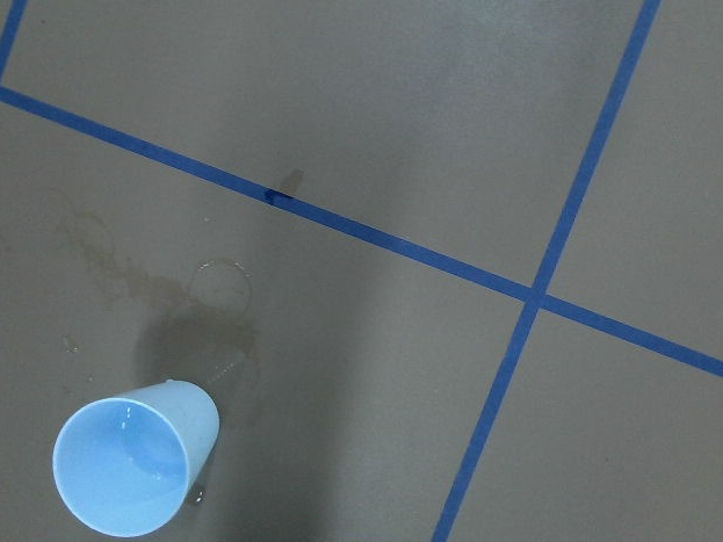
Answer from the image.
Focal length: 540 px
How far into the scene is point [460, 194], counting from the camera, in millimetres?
354 mm or so.
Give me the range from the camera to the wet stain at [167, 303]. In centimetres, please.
The wet stain at [167, 303] sits about 37.1 cm away.
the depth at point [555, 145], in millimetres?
About 349 mm from the camera.
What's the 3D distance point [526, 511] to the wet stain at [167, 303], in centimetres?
Approximately 28.3 cm.
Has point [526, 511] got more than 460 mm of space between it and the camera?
no
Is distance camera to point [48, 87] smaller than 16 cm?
no
